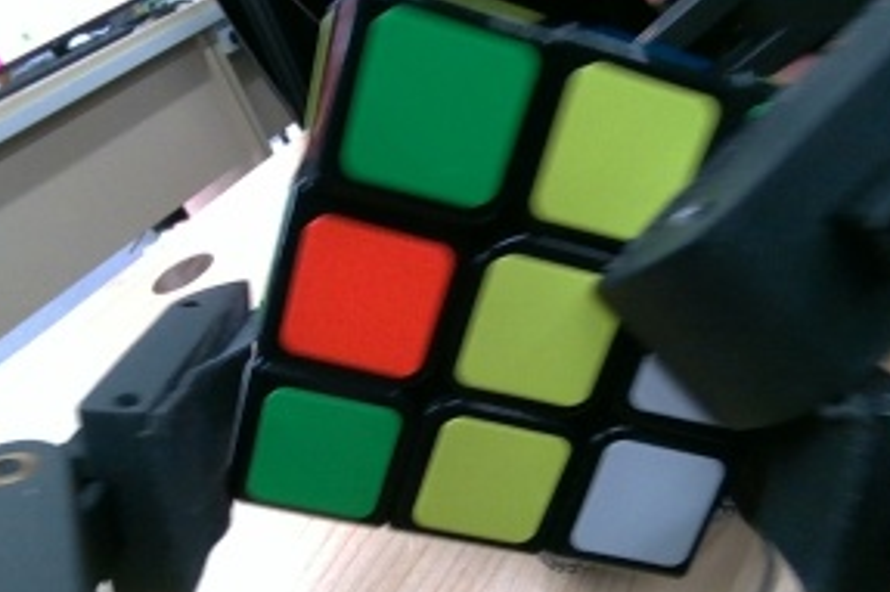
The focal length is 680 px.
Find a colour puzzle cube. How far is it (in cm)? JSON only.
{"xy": [463, 413], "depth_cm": 10.0}
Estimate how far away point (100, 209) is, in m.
1.640
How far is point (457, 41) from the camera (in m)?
0.085
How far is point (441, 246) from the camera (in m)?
0.093
